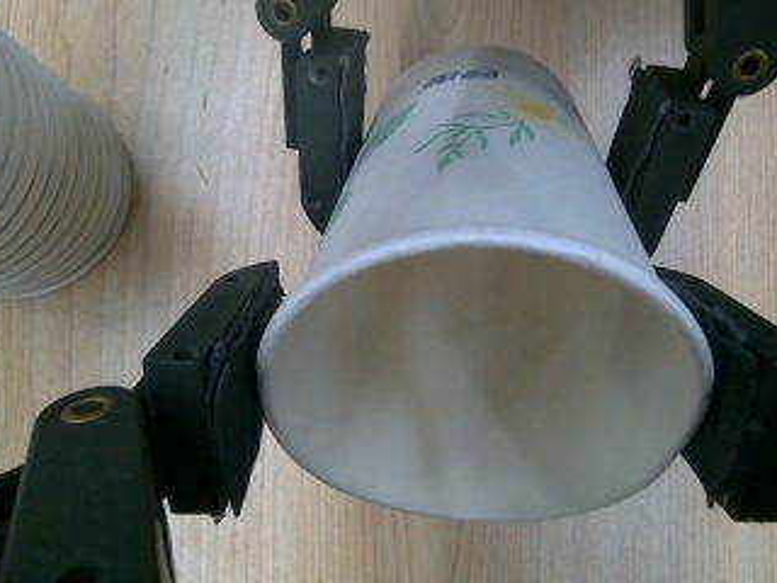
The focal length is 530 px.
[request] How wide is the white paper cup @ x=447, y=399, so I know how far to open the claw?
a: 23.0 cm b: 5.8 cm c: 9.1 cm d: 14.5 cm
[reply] b
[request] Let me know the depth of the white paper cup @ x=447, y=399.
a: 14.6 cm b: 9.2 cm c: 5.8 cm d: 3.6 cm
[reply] b
